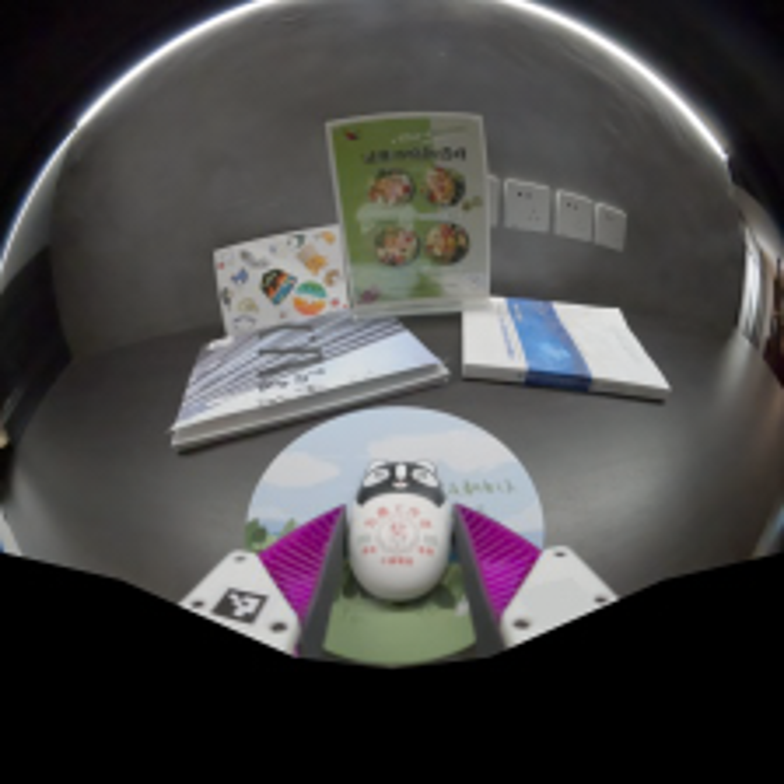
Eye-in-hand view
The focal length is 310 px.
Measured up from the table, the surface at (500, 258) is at 9 centimeters.
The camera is 20 centimeters above the table.
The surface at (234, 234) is 17 centimeters above the table.
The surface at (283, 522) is 0 centimeters above the table.
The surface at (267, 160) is 29 centimeters above the table.
